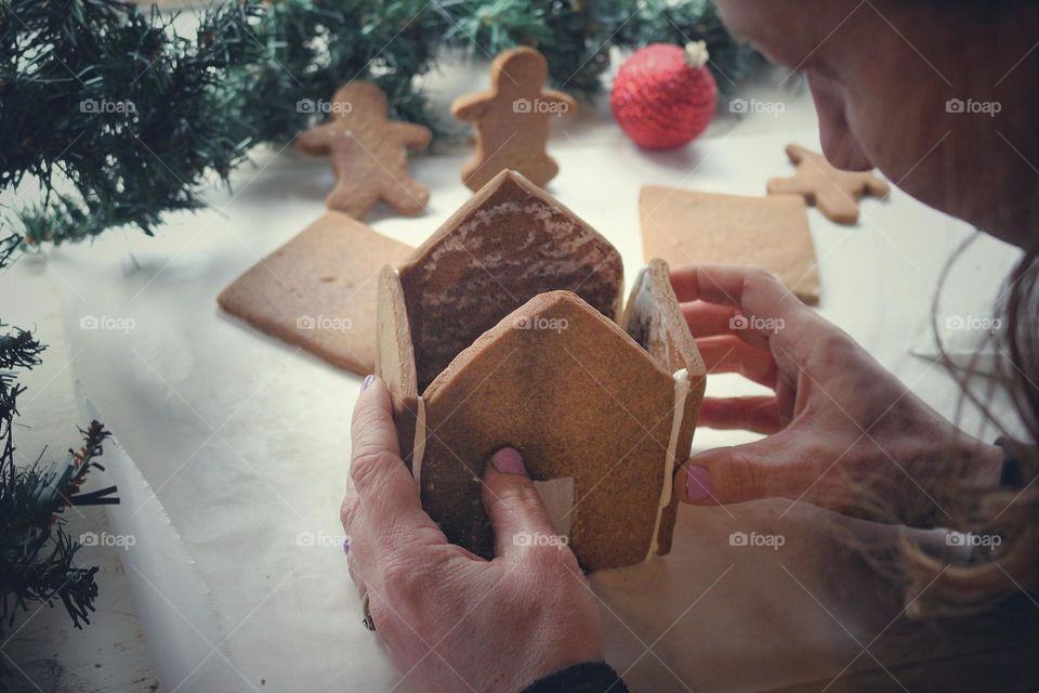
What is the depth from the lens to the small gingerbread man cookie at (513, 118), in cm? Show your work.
Opposite edges: (534, 49), (534, 184)
Real span across the line of sight ~ 7.7 cm
Apparent span = 184 - 49 = 135 px
Focal length ~ 1000 px
Depth = focal length * real span / apparent span = 1000 * 7.7 / 135 = 57.0 cm
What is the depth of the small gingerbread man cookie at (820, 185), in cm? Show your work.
Opposite edges: (784, 153), (888, 197)
Real span across the line of sight ~ 6.7 cm
Apparent span = sqrt((888 - 784)**2 + (197 - 153)**2) = 113 px
Depth = focal length * real span / apparent span = 1000 * 6.7 / 113 = 59.3 cm
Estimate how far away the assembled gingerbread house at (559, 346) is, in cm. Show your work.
Opposite edges: (492, 180), (489, 560)
Real span across the line of sight ~ 13.5 cm
Apparent span = sqrt((492 - 489)**2 + (560 - 180)**2) = 380 px
Depth = focal length * real span / apparent span = 1000 * 13.5 / 380 = 35.5 cm
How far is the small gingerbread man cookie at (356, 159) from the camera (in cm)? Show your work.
Opposite edges: (359, 80), (359, 220)
Real span across the line of sight ~ 8.0 cm
Apparent span = 220 - 80 = 140 px
Depth = focal length * real span / apparent span = 1000 * 8.0 / 140 = 57.1 cm
